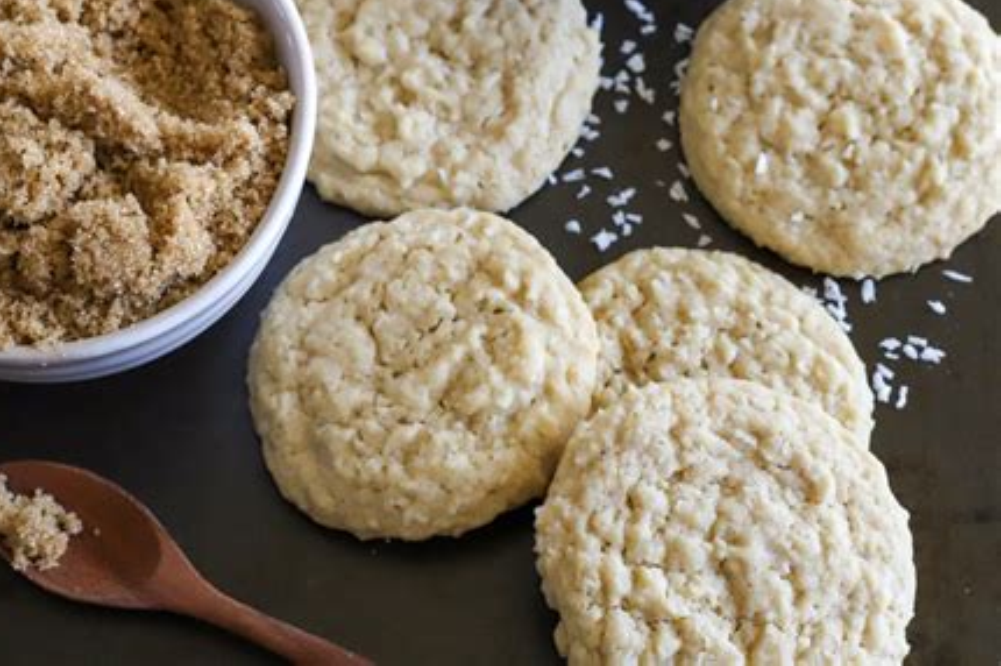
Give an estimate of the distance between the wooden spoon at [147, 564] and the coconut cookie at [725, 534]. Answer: 12.1 centimetres
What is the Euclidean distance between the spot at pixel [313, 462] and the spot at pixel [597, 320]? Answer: 6.9 centimetres
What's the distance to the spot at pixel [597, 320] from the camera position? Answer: 46.1 centimetres
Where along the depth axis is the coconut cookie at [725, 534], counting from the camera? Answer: 42.5 centimetres
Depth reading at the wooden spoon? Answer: 44.6 centimetres
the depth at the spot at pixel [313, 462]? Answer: 44.8 centimetres
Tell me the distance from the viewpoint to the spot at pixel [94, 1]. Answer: 42.7 centimetres
